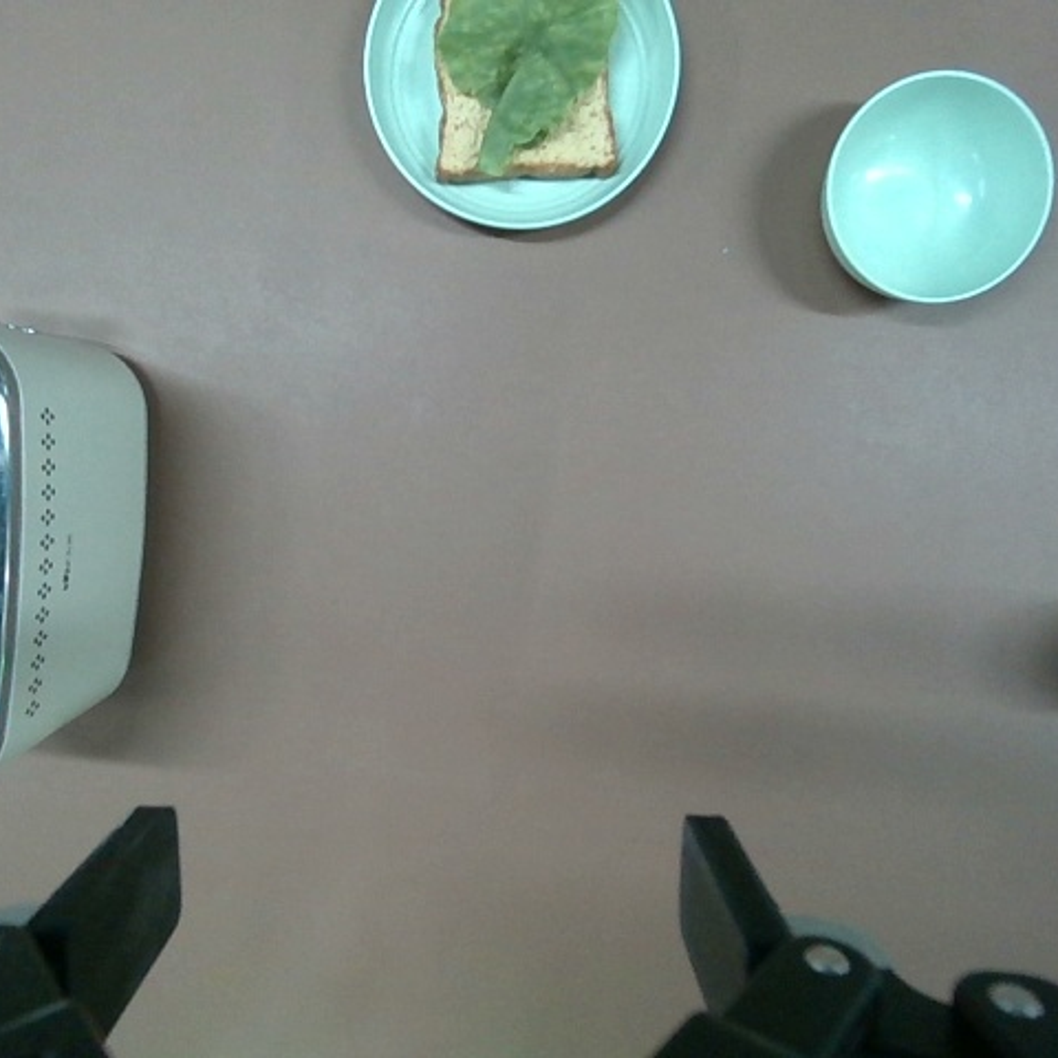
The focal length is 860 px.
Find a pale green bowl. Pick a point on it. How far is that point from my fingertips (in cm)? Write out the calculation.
Where the fingertips would meet: pixel (431, 861), depth ≈ 16.4 cm
Pale green bowl: pixel (942, 177), depth ≈ 54.6 cm
Ahead = object depth - fingertip depth = 54.6 - 16.4 = 38.2 cm
Right of the fingertips ≈ 30.5 cm
Down from the fingertips ≈ -29.5 cm
Distance = √(ahead² + right² + down²) = √(38.2² + 30.5² + (-29.5)²) = 57.1 cm
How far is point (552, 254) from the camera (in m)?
0.572
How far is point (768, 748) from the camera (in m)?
0.607
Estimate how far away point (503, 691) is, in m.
0.606
